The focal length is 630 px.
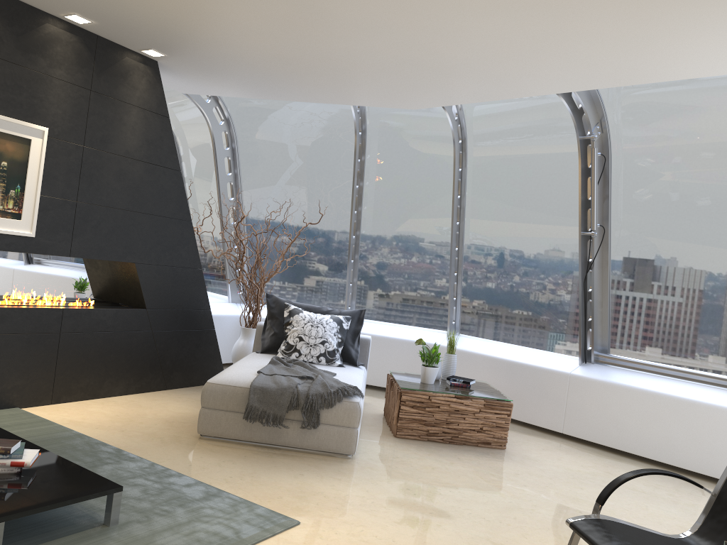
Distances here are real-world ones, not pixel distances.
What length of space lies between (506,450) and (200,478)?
8.75ft

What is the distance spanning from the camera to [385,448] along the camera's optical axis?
489cm

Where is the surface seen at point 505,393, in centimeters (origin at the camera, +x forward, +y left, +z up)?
(641, -145, -123)

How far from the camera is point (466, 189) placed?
23.0 ft

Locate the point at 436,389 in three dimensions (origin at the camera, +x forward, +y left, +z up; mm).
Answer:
(5357, -625, -994)

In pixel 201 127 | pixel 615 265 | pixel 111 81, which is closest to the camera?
pixel 111 81

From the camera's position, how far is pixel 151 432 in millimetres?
4520

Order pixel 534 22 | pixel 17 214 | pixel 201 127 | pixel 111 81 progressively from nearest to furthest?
pixel 534 22
pixel 17 214
pixel 111 81
pixel 201 127

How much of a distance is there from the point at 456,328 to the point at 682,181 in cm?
301

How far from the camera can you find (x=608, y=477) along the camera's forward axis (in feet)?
16.0

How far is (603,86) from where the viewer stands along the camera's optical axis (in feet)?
15.1

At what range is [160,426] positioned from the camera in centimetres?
469

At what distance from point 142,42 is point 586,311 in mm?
4599

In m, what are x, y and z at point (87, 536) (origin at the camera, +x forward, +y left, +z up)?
(2.81, 1.23, -1.18)

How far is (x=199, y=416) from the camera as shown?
450cm

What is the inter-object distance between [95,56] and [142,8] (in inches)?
35.9

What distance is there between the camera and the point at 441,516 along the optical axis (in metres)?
3.62

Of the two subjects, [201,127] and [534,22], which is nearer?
[534,22]

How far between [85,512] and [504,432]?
11.1 feet

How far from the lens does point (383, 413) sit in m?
6.08

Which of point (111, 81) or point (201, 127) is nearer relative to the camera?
point (111, 81)

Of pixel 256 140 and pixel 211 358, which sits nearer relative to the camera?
pixel 211 358

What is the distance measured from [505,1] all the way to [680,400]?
144 inches
